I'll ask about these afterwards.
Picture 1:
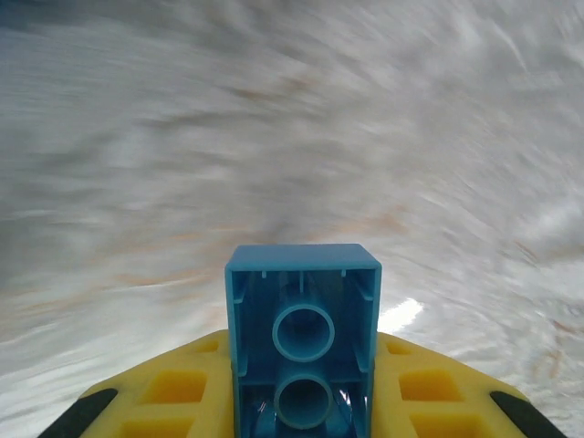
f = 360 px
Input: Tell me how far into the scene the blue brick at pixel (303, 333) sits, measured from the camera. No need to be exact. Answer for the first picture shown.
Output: About 3in
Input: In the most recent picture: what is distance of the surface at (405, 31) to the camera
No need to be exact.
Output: About 7in
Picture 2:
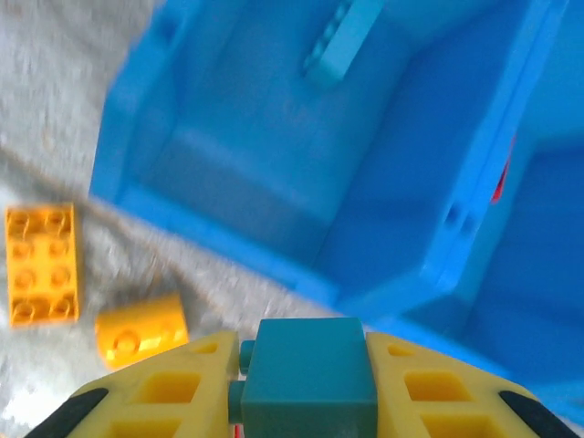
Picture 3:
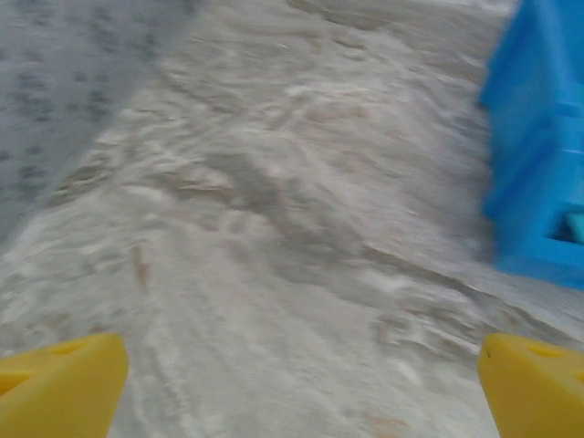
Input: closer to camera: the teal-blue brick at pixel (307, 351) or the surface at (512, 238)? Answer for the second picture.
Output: The teal-blue brick at pixel (307, 351)
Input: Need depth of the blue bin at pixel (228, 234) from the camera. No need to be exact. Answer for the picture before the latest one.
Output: About 7in
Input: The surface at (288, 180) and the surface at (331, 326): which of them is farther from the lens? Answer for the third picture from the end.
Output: The surface at (288, 180)
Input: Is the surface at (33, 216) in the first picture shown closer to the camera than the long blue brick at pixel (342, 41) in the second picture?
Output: Yes
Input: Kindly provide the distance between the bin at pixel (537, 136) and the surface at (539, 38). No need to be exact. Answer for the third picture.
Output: About 3in
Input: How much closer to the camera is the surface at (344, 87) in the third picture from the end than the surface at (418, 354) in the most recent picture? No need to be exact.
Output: 3in
